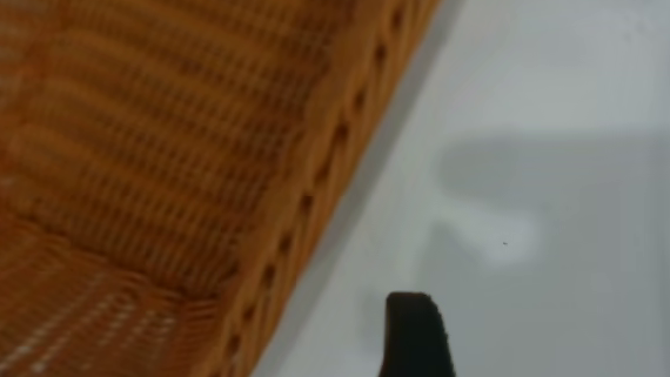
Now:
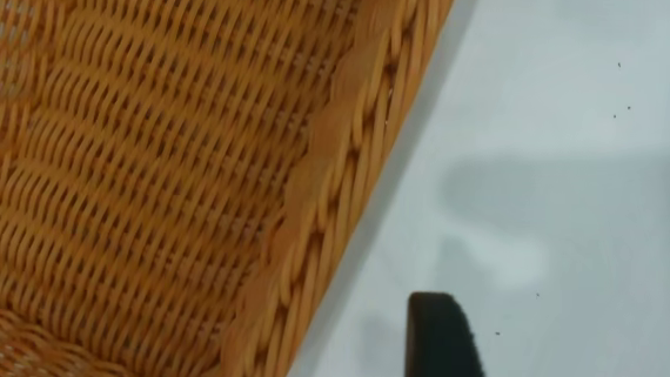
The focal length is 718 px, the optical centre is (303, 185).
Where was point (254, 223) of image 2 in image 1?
[274, 139]
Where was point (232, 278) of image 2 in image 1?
[251, 191]
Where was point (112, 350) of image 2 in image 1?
[133, 260]
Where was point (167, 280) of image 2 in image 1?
[188, 193]
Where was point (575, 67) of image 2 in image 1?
out of view
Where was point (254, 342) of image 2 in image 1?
[278, 232]
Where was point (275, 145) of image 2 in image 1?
[296, 62]
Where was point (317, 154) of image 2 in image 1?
[340, 64]
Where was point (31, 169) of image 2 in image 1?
[59, 88]
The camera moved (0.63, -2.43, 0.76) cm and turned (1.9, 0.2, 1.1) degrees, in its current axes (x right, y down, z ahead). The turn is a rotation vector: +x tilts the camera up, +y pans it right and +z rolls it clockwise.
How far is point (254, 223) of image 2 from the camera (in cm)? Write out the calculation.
In image 1: (274, 139)
Lens distortion: small
Without the rotation = (274, 139) rotated by (-1.9, -0.2, -1.1) degrees = (271, 163)
Shift in y = 163 - 223 = -60 px
Pixels from centre = 163 - 185 = -22 px
Depth = (focal length · move down - pixels from centre · move ahead) / shift = (718 · (-2.43) - (-22) · 0.76) / (-60) = (-1744.74 - (-16.72)) / (-60) = -1728.02 / (-60) = 28.8 cm
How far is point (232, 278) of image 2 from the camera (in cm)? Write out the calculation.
In image 1: (251, 191)
Lens distortion: small
Without the rotation = (251, 191) rotated by (-1.9, -0.2, -1.1) degrees = (249, 216)
Shift in y = 216 - 278 = -62 px
Pixels from centre = 216 - 185 = 31 px
Depth = (focal length · move down - pixels from centre · move ahead) / shift = (718 · (-2.43) - 31 · 0.76) / (-62) = (-1744.74 - 23.56) / (-62) = -1768.3 / (-62) = 28.5 cm
